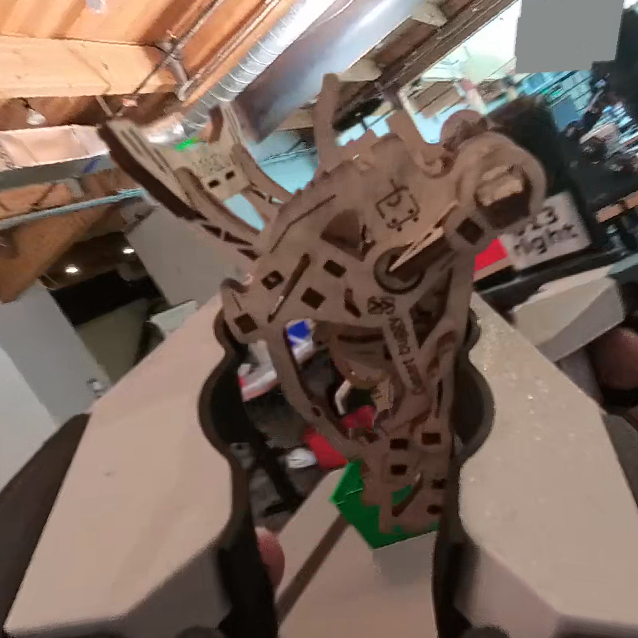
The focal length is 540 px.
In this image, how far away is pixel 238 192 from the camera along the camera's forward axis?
0.115m

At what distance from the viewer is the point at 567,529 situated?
0.224ft

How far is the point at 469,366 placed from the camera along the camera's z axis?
0.330 ft

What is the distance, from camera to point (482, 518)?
0.070m

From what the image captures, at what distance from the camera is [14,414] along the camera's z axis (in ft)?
15.377

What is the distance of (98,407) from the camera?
9.4 cm

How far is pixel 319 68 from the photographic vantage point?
15.450 ft

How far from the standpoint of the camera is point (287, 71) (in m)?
4.890
